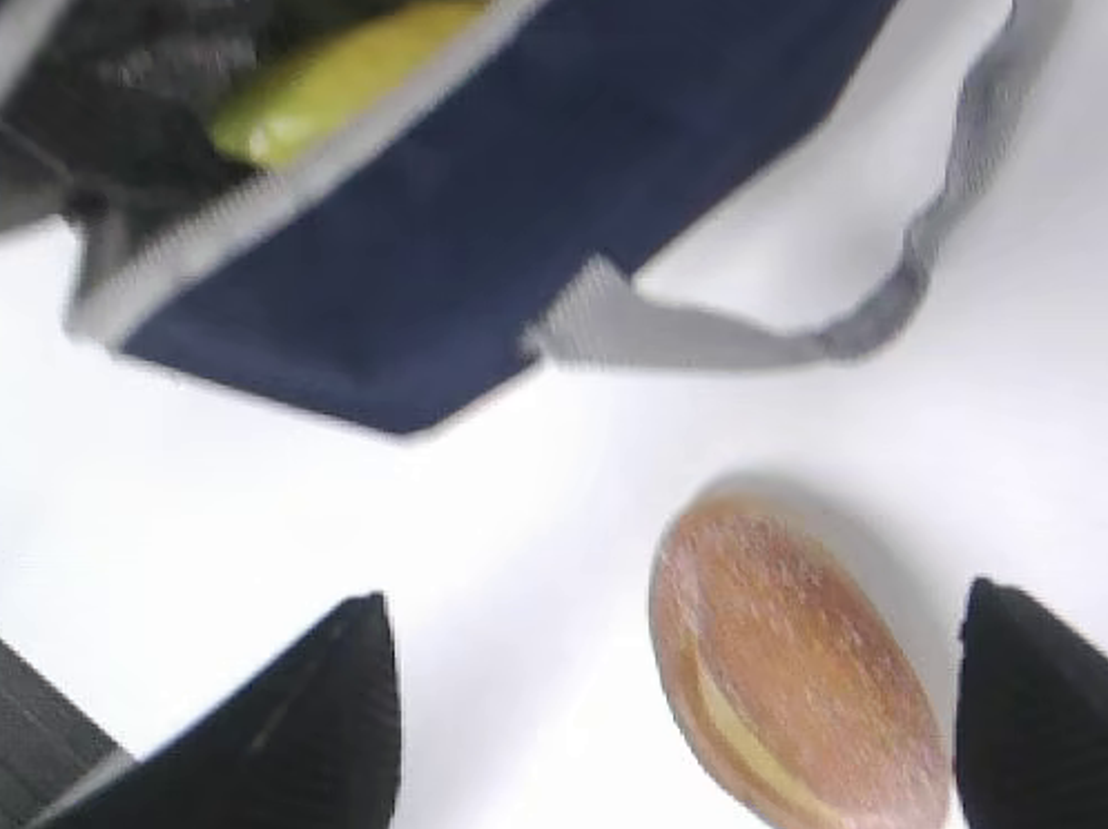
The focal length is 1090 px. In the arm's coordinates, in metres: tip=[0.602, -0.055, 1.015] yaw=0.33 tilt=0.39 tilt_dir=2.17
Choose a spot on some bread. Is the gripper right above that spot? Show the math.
Bread: pixel (797, 676)
Spot straight below the gripper: (737, 480)
Error right in the image ~ 0.017 m
Error up in the image ~ -0.046 m
Image right, in the arm's axes = (cos(yaw), sin(yaw)) = (cos(0.33), sin(0.33)) = (0.946, 0.324)
Image up, in the arm's axes = (-sin(yaw), cos(yaw)) = (-0.324, 0.946)
Move = error right * image right + error up * image up = 0.017 * (0.946, 0.324) + (-0.046) * (-0.324, 0.946) = (0.031, -0.038) m
New position = tip + move = (0.602, -0.055) + (0.031, -0.038) = (0.633, -0.093) m
Distance to move = sqrt(0.031**2 + (-0.038)**2) = 0.049 m
Lined up (within 0.02 m)? 0.049 >= 0.02, so no
